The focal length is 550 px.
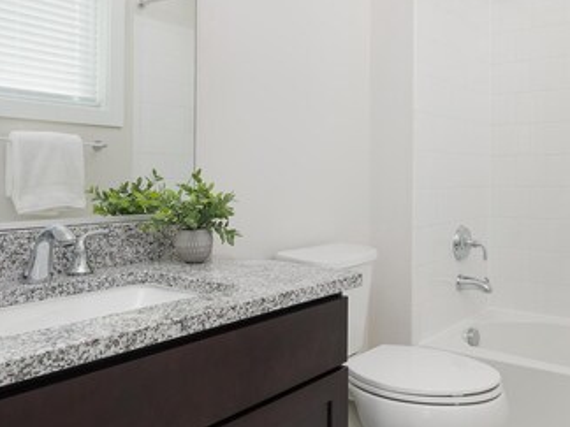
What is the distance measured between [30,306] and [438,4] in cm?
185

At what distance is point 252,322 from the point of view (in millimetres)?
1052

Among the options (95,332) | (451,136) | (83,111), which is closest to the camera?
(95,332)

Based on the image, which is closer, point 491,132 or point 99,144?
point 99,144

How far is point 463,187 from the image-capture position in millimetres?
2421

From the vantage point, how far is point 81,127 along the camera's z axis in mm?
1412

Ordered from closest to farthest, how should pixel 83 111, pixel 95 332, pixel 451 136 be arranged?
pixel 95 332 < pixel 83 111 < pixel 451 136

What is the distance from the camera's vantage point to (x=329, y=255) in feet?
5.94

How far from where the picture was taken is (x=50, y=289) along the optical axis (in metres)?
1.19

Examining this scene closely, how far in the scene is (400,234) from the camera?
211 cm

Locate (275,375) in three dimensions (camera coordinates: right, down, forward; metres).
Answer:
(-0.01, 0.30, 1.08)

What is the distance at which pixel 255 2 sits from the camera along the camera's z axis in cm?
176

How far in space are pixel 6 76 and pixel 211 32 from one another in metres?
0.58

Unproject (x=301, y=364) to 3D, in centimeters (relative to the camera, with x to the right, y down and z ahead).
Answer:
(4, 30, 114)

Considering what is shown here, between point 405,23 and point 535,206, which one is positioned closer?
point 405,23

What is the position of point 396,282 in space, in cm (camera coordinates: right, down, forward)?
(44, 27, 213)

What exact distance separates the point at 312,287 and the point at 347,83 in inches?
46.5

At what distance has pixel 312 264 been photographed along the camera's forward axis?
1.71 metres

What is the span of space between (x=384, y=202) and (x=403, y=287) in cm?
34

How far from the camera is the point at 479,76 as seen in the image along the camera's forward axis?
252 cm

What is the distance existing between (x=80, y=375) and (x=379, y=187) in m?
1.55

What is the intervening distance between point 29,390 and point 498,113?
2.40 meters

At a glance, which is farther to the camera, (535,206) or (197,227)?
(535,206)
